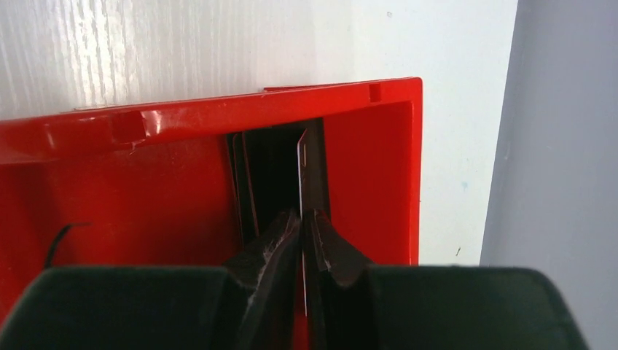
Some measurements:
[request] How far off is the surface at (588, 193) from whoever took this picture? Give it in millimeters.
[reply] The depth is 360 millimeters.
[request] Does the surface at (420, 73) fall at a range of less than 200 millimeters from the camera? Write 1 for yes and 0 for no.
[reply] 0
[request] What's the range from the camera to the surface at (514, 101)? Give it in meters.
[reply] The surface at (514, 101) sits about 0.408 meters away.
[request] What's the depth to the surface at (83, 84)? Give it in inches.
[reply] Somewhere near 5.0 inches.
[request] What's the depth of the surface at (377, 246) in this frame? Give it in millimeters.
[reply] Around 176 millimeters.
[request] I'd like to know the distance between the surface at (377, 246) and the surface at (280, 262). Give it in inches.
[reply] They're about 4.3 inches apart.
